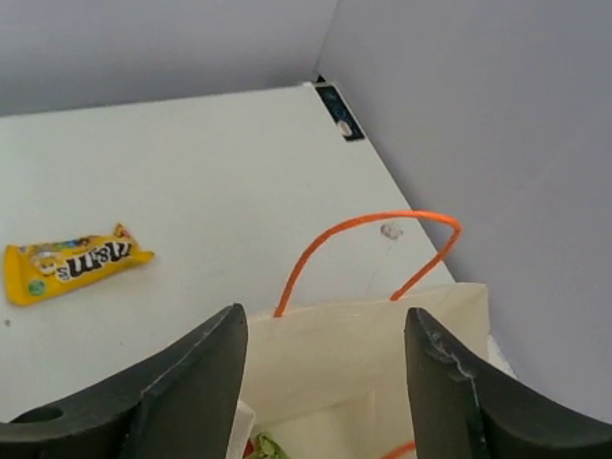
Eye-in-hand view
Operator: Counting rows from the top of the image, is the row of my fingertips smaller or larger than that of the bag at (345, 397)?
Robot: The row number is smaller for the fingertips.
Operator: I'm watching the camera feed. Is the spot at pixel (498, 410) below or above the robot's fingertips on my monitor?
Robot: In the camera image, the spot at pixel (498, 410) is below the robot's fingertips.
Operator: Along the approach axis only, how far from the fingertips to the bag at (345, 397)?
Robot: Moving straight along its axis, the tool tip reaches the level of the bag at (345, 397) after 0.16 metres.
